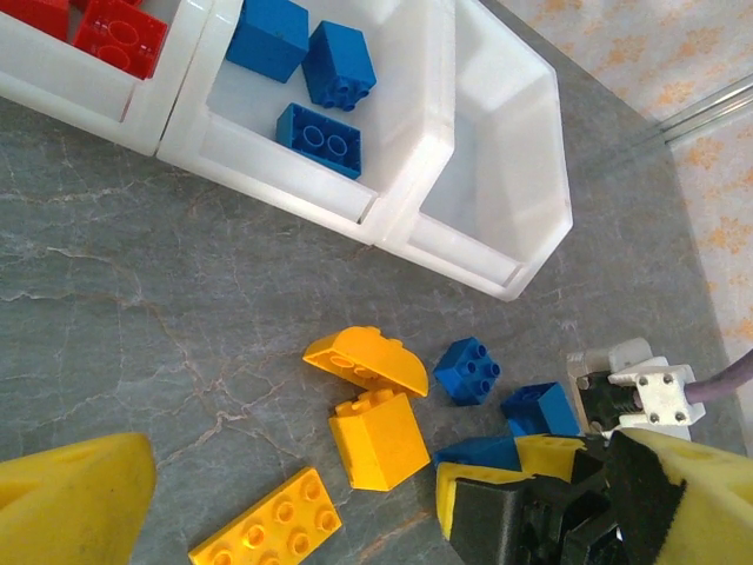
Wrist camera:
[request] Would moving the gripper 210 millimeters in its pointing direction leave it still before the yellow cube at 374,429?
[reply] Nope.
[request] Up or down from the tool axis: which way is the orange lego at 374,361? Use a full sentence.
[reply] To aim directly at the orange lego at 374,361, the end effector must shift, in its own frame, down.
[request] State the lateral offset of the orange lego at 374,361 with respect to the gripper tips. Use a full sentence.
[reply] The left/right displacement of the orange lego at 374,361 relative to the tool tip is 1 millimeter left.
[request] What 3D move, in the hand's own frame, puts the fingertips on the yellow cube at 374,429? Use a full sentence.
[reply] The hand-frame displacement from the fingertips to the yellow cube at 374,429 is 1 millimeter to the left, 90 millimeters down and 103 millimeters forward.
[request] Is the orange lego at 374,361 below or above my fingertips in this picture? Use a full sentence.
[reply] The orange lego at 374,361 appears above the fingertips in the picture.
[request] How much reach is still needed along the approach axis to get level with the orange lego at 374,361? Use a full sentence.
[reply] The fingertips would draw even with the orange lego at 374,361 after a forward move of 126 millimeters.
